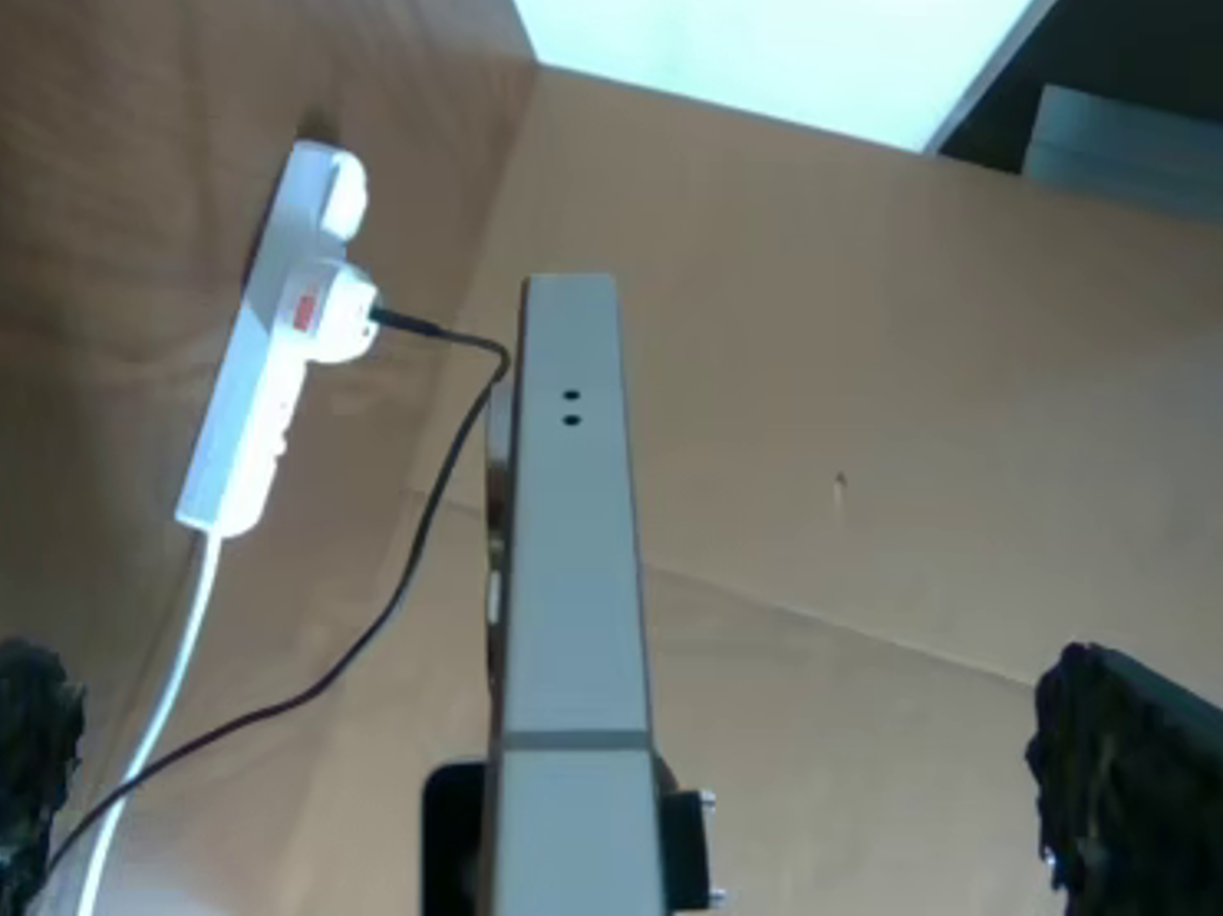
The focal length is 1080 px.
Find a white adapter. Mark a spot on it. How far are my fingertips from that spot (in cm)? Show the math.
Where the fingertips would meet: at (555, 702), depth ≈ 9.5 cm
White adapter: at (304, 321), depth ≈ 52.4 cm
Ahead = object depth - fingertip depth = 52.4 - 9.5 = 42.9 cm
Right of the fingertips ≈ -12.7 cm
Down from the fingertips ≈ -3.5 cm
Total distance = sqrt(ahead^2 + right^2 + down^2) = sqrt(42.9^2 + (-12.7)^2 + (-3.5)^2) = 44.9 cm
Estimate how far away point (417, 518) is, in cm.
93.3
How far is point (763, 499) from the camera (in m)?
0.894
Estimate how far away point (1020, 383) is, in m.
0.877
